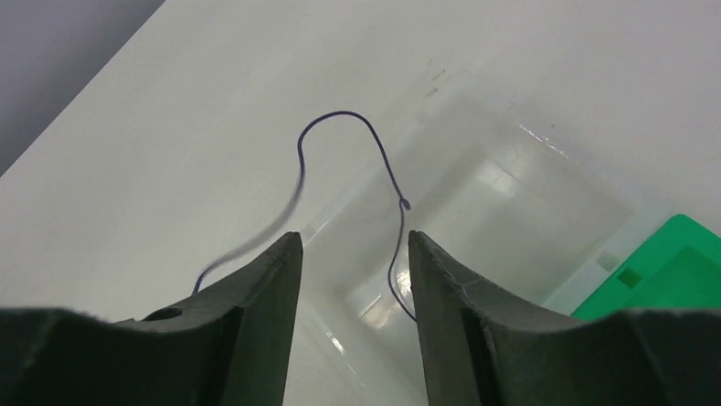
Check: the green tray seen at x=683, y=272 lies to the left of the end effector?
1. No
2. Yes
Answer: 1. No
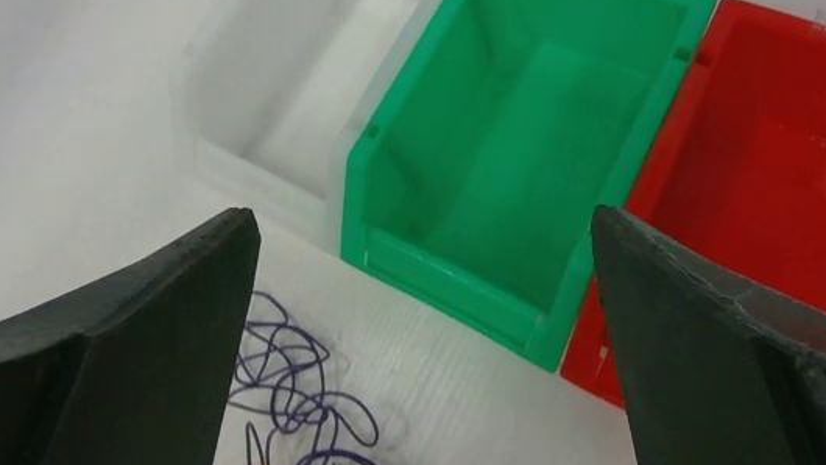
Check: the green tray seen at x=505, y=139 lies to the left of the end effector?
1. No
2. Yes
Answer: 1. No
